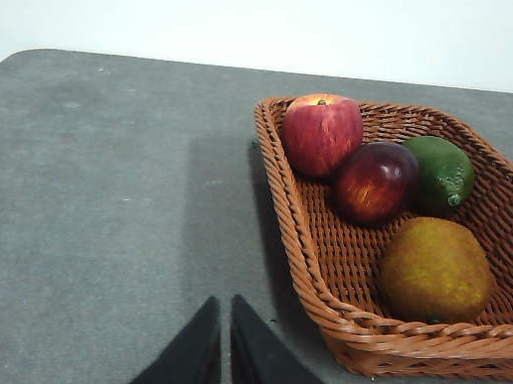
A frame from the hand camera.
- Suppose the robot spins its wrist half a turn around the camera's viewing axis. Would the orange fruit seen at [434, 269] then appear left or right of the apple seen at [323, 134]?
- left
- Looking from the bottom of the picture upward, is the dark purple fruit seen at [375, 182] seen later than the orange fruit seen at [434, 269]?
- yes
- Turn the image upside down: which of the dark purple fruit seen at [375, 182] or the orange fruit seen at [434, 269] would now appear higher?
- the orange fruit
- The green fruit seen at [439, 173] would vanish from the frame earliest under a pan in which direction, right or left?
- left
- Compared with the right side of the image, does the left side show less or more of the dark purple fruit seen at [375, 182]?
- less
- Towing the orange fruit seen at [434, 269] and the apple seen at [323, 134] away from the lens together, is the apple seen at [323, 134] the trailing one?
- no
